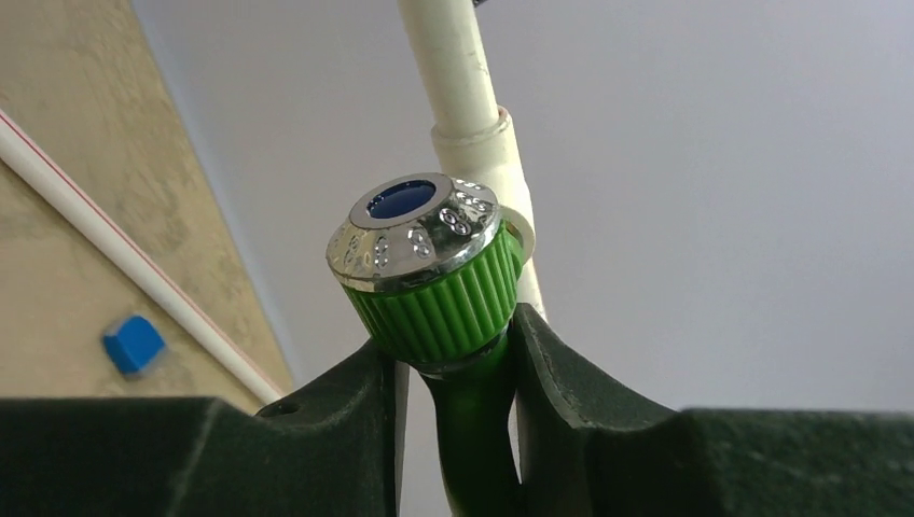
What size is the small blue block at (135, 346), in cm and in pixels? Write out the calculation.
True size ≈ 4.5 cm
Opposite edges: (116, 324), (149, 363)
Apparent size = sqrt((149 - 116)^2 + (363 - 324)^2) = 51 px
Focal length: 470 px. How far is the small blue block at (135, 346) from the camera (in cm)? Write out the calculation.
Distance from the camera = focal length * true size / apparent size = 470 * 4.5 / 51 = 41.5 cm
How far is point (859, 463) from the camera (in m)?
0.03
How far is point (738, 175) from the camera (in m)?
0.58
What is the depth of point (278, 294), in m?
0.69
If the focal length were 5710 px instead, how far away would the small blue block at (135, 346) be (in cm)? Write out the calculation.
Distance from the camera = focal length * true size / apparent size = 5710 * 4.5 / 51 = 503.8 cm
